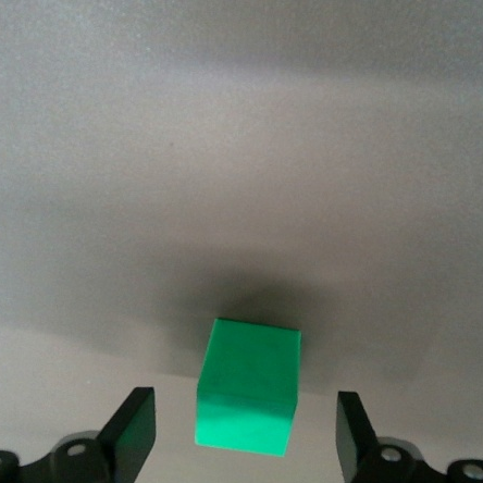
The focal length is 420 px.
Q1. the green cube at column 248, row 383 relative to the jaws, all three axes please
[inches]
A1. Right 0.1 inches, then up 0.9 inches, then back 0.6 inches.

